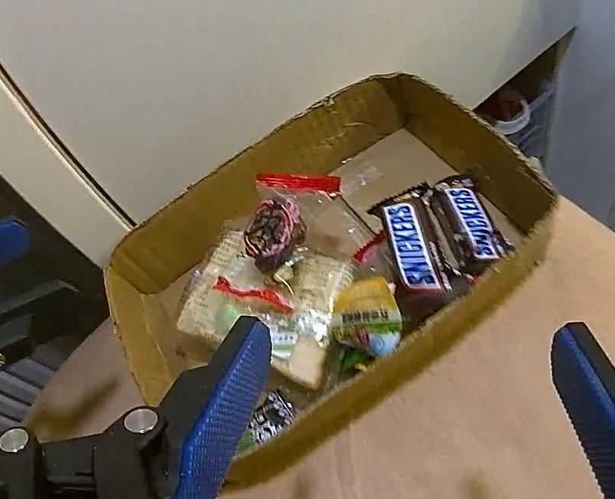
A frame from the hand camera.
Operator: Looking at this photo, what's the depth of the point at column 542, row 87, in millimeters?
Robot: 668 millimeters
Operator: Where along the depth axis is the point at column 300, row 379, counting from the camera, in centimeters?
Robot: 25.5 centimeters
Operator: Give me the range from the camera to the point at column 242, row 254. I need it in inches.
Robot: 11.7 inches
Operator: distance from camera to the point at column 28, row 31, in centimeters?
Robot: 21.0 centimeters
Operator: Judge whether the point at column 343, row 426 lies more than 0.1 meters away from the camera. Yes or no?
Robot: yes
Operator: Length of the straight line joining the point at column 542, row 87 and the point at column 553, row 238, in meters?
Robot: 0.511 meters
